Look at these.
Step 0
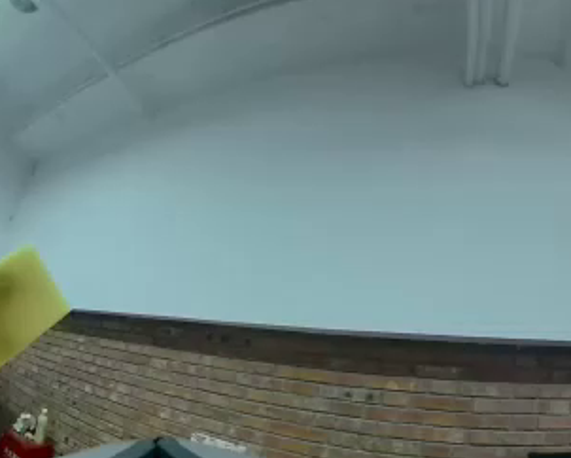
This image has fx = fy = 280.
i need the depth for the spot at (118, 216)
1.63 m
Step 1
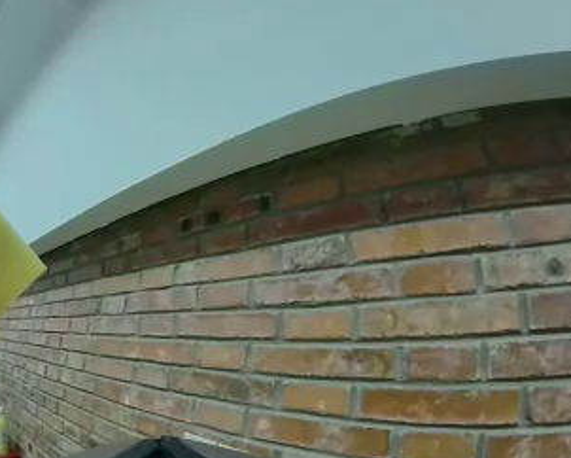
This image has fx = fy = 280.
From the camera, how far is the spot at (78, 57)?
1.01 m
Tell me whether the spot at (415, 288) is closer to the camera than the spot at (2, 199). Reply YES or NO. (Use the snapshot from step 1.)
YES
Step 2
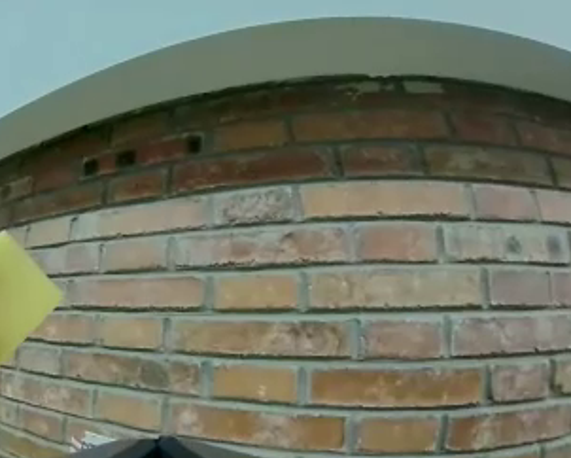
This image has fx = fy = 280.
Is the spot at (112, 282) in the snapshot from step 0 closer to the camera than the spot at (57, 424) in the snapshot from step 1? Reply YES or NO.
NO
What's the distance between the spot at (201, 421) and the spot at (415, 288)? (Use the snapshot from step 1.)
0.43 m
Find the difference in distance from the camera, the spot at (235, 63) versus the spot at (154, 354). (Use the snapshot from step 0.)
0.67 m
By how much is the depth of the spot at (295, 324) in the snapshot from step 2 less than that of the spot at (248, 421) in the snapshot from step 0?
0.68 m
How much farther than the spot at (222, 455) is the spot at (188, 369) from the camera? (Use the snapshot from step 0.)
1.10 m
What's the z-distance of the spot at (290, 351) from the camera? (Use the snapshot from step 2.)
0.34 m
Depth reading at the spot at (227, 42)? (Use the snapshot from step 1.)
0.55 m
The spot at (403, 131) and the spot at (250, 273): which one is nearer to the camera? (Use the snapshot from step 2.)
the spot at (250, 273)
